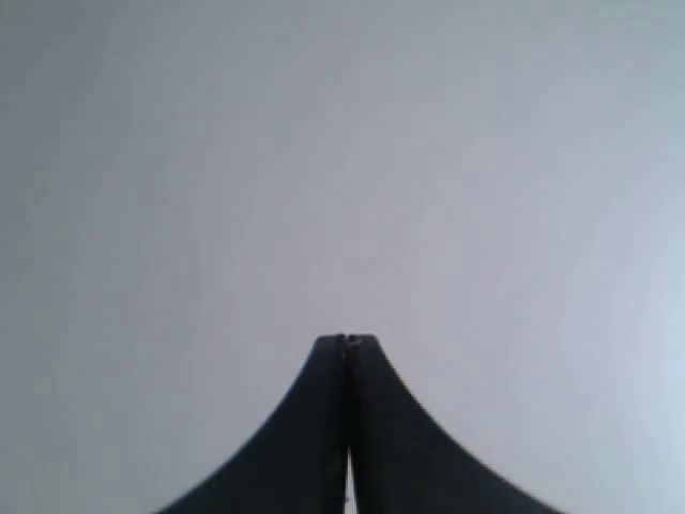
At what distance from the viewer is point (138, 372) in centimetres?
48.8

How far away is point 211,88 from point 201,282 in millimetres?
175

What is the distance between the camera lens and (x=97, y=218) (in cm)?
48.0

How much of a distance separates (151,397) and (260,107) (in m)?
0.28

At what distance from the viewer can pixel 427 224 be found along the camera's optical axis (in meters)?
0.48

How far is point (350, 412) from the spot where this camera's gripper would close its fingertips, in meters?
0.02

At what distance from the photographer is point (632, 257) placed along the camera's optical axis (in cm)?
47.9

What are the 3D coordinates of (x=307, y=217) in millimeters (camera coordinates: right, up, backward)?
(-30, 14, -479)

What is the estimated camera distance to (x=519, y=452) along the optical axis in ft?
1.60

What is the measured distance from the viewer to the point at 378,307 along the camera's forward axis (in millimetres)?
483

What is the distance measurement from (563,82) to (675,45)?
4.04 inches

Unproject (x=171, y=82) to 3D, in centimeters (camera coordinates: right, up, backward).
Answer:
(-15.1, 13.4, -47.3)

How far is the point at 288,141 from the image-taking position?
0.47 meters

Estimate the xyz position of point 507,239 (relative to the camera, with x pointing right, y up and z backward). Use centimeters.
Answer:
(15.2, -0.6, -48.0)

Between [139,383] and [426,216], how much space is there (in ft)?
1.00

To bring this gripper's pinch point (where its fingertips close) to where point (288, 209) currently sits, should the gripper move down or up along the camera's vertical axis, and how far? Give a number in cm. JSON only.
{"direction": "up", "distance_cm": 5.4}

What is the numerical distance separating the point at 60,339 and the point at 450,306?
1.176 ft

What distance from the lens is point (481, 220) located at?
0.48m

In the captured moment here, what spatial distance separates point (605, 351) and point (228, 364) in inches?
13.53

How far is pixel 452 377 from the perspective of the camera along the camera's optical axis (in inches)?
19.10

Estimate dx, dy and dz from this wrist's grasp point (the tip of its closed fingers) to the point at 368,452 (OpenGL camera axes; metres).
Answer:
(0.002, 0.001, 0.045)

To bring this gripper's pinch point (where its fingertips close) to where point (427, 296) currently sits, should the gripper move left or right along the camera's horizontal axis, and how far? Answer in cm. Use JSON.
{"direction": "right", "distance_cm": 7.8}
